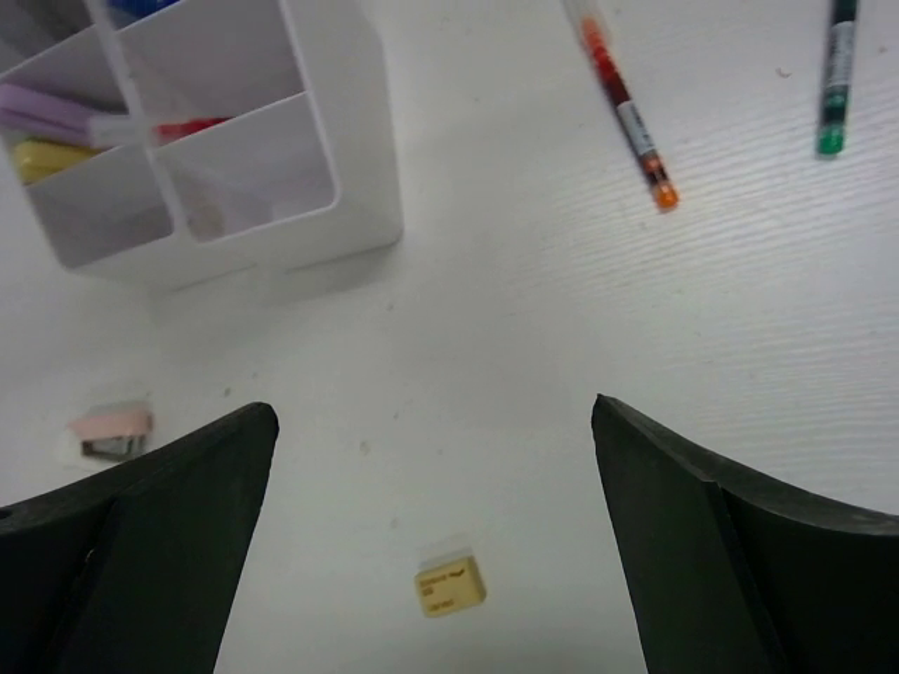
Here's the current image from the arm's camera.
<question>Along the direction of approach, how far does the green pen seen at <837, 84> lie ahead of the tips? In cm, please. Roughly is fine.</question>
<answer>17 cm.</answer>
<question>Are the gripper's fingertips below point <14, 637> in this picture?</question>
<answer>No.</answer>
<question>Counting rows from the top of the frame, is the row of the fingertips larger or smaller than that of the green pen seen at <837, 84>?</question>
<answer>Larger.</answer>
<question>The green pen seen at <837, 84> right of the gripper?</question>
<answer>Yes.</answer>
